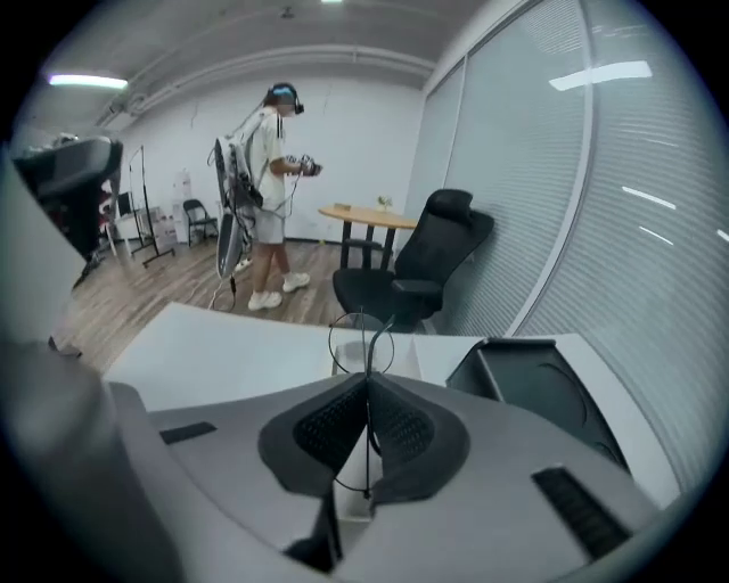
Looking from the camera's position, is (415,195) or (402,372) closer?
(402,372)

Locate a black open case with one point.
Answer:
(535,380)

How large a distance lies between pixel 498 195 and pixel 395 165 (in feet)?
6.269

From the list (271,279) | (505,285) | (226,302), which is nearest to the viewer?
(505,285)

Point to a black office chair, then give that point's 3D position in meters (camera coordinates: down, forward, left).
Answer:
(426, 256), at (-0.202, 1.009, -0.361)

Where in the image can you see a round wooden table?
[365, 216]

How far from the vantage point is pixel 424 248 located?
1.038m

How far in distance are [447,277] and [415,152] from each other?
218.9 centimetres

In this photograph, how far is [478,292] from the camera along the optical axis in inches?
33.61

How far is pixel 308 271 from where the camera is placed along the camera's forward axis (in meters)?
2.094

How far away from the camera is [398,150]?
2.001 metres

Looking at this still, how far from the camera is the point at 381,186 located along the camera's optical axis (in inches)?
89.49

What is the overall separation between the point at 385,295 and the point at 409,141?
2336 mm

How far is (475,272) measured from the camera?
89.2 cm

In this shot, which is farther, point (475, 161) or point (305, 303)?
point (305, 303)

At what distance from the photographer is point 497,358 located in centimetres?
14.0

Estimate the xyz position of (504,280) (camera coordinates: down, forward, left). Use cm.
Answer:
(-4.3, 68.4, -64.0)

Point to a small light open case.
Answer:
(341, 362)

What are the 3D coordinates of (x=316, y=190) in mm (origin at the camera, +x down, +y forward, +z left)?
(-1527, 2382, 788)

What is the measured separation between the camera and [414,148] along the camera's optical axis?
195.8 centimetres

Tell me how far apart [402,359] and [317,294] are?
1.630 meters
